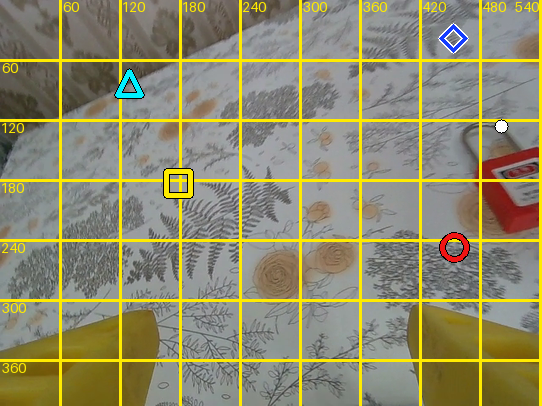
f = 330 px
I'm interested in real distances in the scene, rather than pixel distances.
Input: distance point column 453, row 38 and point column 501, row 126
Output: Best guess: 0.137 metres.
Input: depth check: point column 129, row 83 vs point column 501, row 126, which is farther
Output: The more distant is point column 129, row 83.
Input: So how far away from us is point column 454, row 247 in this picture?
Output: It's roughly 0.209 metres from the lens.
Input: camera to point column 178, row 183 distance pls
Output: I'd say 0.330 metres.
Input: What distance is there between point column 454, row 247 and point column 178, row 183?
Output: That's roughly 0.248 metres.
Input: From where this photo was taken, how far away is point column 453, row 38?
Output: Maybe 0.320 metres.
